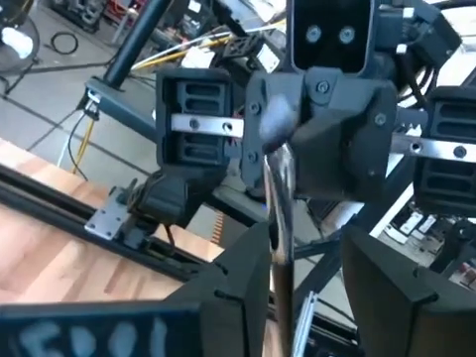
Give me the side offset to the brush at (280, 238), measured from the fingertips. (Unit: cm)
Left by 1.0 cm
